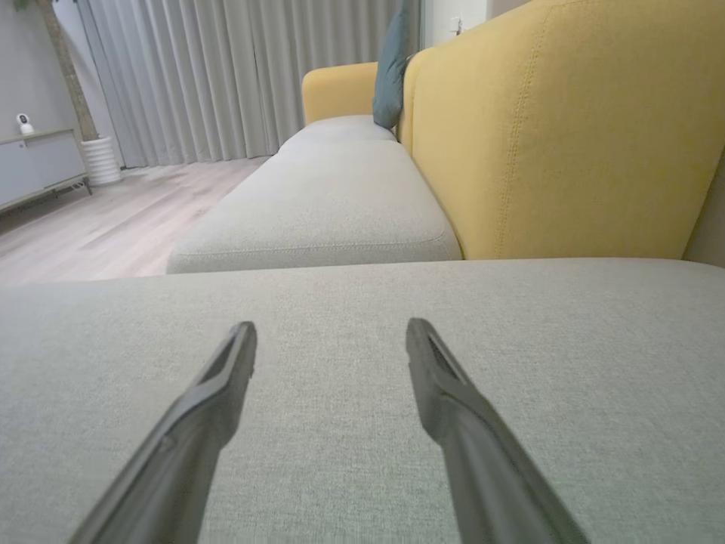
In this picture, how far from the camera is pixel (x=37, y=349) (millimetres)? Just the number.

333

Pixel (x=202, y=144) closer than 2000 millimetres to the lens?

No.

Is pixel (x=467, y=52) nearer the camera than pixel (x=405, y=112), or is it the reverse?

pixel (x=467, y=52)

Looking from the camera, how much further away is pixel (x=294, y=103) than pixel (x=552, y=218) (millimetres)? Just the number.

3019

